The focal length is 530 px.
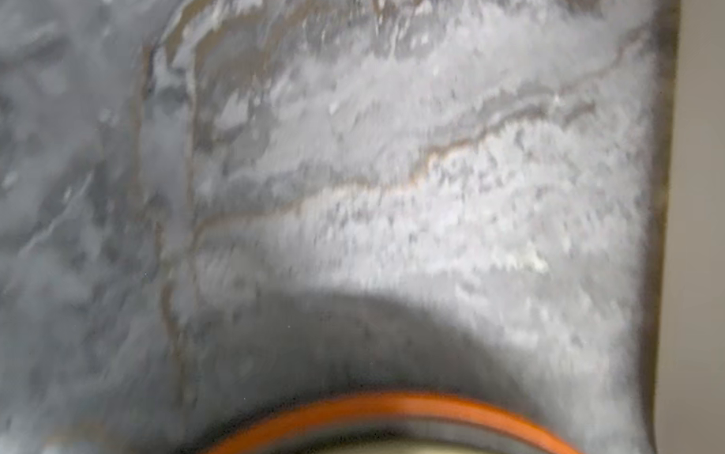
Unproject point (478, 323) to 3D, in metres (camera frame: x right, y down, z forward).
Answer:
(0.030, 0.023, 0.142)

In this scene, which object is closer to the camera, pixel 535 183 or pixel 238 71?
pixel 238 71

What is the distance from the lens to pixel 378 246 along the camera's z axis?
5.28 inches

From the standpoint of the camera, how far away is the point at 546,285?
0.15 m

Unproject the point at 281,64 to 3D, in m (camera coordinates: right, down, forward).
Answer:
(-0.020, -0.036, 0.125)

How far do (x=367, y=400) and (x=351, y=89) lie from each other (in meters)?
0.07

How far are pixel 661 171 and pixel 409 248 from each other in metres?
0.07

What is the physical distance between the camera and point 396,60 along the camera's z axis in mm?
131

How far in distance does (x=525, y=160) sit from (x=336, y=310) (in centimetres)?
6.1

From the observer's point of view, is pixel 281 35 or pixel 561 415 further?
pixel 561 415

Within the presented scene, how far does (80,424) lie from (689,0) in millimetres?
175

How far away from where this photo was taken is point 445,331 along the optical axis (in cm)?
14.0

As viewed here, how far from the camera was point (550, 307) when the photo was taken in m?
0.15

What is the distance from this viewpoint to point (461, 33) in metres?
0.14

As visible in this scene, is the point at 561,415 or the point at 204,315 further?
the point at 561,415

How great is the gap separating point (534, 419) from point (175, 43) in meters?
0.13

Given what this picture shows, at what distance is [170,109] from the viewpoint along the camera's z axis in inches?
4.71

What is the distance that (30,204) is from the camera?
114 millimetres

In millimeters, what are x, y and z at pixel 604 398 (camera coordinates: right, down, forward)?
(66, 43, 153)

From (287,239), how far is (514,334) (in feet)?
0.21

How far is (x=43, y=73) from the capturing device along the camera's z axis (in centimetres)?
11.2
